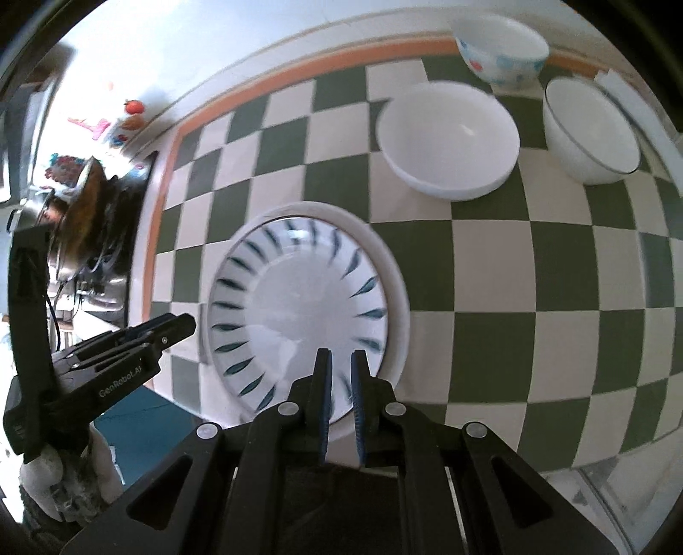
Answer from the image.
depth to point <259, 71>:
32cm
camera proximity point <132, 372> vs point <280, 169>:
Point <132, 372>
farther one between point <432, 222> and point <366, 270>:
Point <432, 222>
